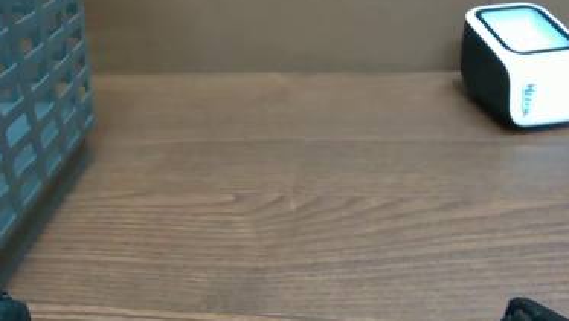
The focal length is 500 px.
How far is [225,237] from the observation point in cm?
36.4

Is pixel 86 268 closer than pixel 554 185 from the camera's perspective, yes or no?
Yes

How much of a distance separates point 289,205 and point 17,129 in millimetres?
203

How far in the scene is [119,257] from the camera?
0.349 m

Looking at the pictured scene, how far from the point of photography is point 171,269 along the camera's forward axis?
1.109 ft

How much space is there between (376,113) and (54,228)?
0.324 metres

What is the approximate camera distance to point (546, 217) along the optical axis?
374 millimetres

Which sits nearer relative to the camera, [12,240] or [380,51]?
[12,240]

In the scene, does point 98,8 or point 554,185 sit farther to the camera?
point 98,8

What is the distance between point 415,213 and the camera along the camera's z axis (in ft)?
1.255

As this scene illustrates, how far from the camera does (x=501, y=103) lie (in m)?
0.477

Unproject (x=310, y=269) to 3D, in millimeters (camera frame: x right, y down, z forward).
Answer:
(17, 73, 336)

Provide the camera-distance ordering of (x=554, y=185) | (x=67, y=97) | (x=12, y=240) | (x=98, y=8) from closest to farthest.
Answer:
(x=12, y=240) → (x=67, y=97) → (x=554, y=185) → (x=98, y=8)

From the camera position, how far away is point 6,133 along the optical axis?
301 mm

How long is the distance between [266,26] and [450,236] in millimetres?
355

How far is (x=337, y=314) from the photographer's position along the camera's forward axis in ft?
1.000

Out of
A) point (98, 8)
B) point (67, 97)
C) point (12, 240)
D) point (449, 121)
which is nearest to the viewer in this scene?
point (12, 240)

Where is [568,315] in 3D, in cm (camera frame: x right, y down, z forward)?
(16.6, 9.1, 30.0)

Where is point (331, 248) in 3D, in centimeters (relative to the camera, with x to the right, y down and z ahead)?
(3.3, 6.1, 35.2)

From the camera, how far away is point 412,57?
605mm

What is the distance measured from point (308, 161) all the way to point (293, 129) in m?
0.061

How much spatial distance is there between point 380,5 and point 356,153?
0.215 meters

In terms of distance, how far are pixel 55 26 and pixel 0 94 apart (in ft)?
0.303
